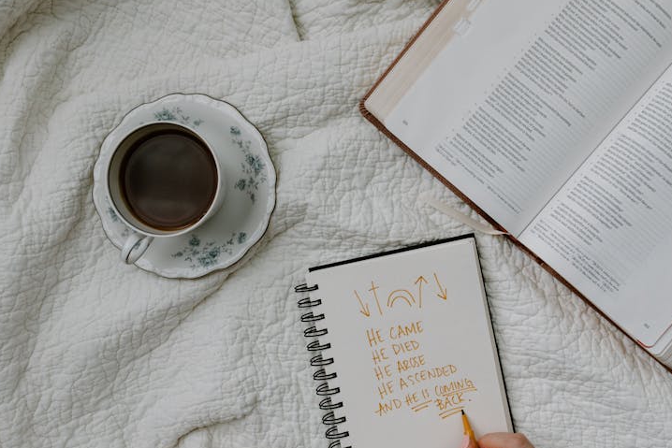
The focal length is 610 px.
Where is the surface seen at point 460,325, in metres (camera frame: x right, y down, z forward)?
(0.14, 0.12, 0.71)

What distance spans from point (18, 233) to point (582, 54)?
0.67 meters

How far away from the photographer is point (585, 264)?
2.19 ft

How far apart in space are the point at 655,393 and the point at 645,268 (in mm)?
152

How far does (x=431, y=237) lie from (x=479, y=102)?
0.16 metres

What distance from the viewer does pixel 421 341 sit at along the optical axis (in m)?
0.71

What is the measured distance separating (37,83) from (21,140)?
0.23 ft

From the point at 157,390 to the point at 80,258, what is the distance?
0.18 m

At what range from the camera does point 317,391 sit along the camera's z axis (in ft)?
2.37

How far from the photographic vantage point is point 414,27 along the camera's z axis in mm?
717

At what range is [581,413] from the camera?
71 centimetres

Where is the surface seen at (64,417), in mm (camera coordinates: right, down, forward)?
(-327, 233, 734)

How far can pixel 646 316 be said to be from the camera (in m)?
0.66

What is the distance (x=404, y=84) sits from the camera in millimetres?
689

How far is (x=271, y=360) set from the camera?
0.73 metres

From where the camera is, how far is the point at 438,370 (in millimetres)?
711

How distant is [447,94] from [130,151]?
1.15 ft

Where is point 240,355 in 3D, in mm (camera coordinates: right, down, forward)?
(-115, 158, 728)
